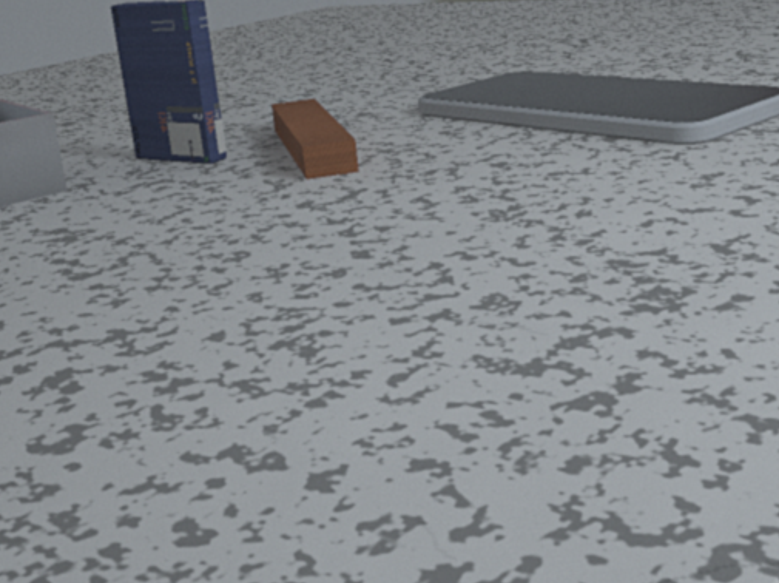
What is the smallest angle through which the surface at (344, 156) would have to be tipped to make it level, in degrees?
90
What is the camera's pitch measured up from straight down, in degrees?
70
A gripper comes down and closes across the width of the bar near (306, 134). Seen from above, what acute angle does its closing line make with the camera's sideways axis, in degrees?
10
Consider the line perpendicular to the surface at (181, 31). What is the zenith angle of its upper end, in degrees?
90
